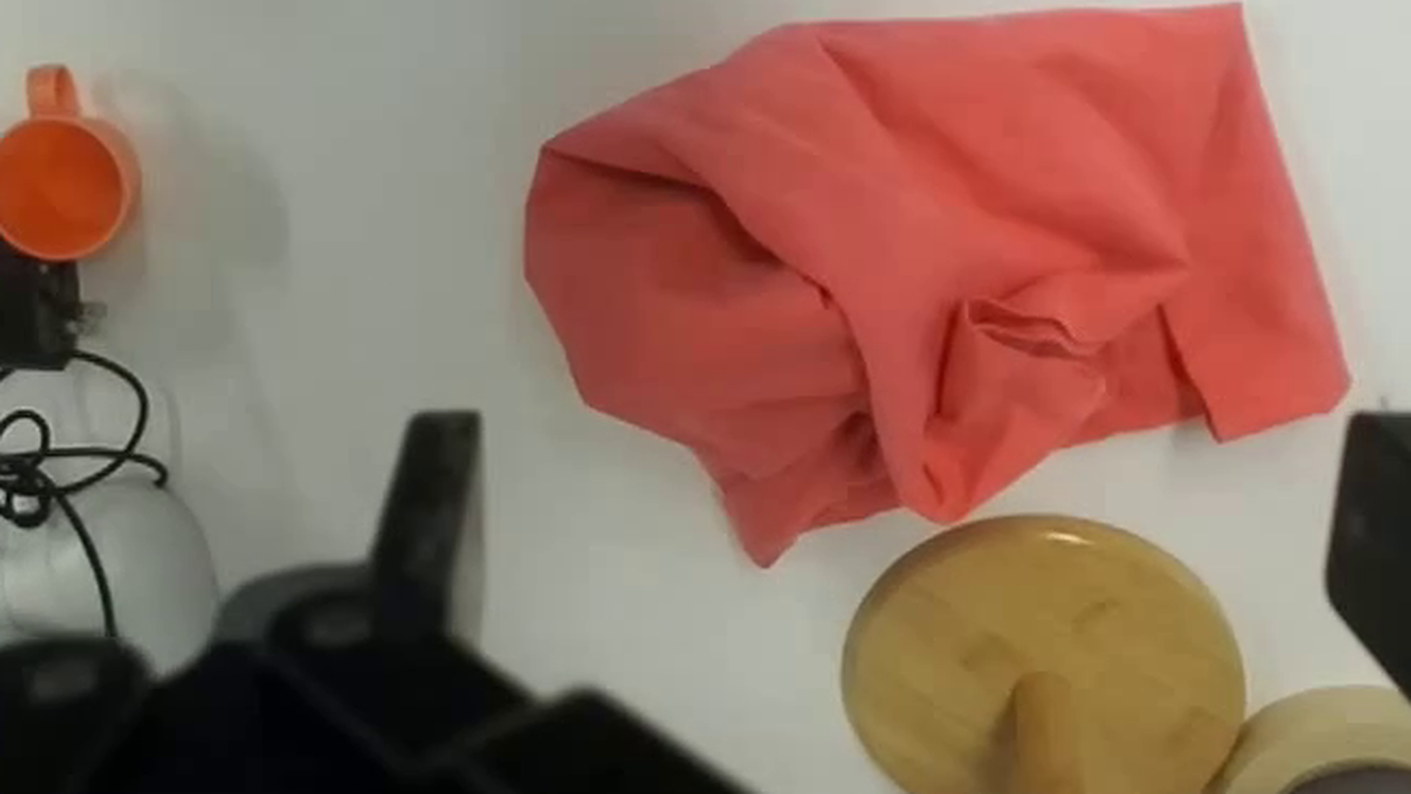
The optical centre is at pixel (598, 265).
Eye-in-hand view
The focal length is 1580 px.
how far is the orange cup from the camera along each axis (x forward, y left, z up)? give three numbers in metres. [0.647, 0.220, 0.031]
